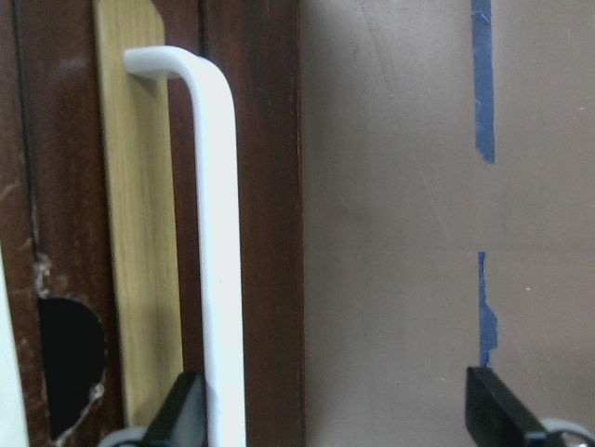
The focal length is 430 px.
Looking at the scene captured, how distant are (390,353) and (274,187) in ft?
0.441

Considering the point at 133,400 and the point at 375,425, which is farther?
the point at 375,425

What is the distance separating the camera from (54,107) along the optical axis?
0.113m

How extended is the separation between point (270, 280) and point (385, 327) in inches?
3.54

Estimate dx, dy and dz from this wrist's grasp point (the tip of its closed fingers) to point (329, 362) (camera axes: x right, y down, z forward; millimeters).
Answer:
(8, 38, 139)

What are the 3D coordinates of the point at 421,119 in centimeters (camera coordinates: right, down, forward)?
(7.1, -6.0, 25.8)

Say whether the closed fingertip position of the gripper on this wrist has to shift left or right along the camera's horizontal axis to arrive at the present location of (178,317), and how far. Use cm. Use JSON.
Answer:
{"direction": "left", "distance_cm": 5.8}

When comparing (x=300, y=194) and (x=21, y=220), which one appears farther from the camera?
(x=300, y=194)

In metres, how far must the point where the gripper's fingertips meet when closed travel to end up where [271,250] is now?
0.099

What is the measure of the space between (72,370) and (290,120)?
187mm

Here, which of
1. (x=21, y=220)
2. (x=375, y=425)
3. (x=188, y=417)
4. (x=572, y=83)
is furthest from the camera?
(x=375, y=425)

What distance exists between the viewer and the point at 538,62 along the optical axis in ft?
0.765

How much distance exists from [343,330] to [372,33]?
0.191 metres

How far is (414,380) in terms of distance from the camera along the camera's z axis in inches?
10.98

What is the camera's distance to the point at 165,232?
0.505 ft

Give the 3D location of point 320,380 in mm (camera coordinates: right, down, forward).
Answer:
(12, 112, 303)

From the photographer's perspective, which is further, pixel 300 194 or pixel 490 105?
pixel 300 194

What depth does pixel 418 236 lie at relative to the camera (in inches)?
10.51

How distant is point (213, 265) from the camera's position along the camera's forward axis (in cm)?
12.2

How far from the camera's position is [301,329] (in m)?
0.295

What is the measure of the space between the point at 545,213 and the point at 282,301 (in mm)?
159

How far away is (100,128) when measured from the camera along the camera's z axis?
0.128 m

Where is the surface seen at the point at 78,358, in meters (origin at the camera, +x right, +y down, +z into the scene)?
(-0.063, 0.039, 0.120)

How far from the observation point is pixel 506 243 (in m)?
0.250

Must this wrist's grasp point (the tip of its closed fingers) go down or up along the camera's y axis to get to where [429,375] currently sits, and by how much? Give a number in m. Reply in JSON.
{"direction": "down", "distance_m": 0.039}

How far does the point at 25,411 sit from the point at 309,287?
0.207 metres

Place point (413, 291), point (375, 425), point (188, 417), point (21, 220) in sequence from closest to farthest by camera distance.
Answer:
point (21, 220) < point (188, 417) < point (413, 291) < point (375, 425)
